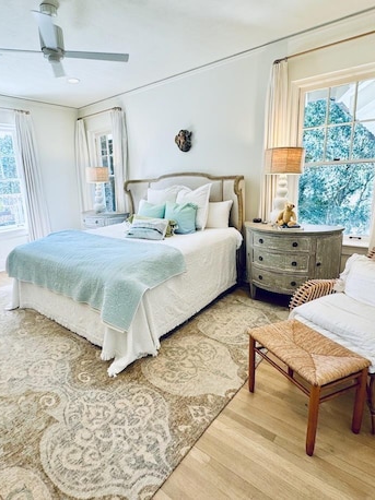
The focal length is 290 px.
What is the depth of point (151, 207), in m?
3.619
